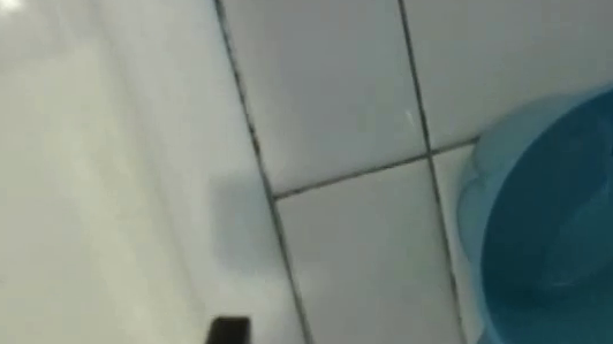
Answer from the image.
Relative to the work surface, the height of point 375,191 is 0 inches.
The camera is 11 inches above the work surface.
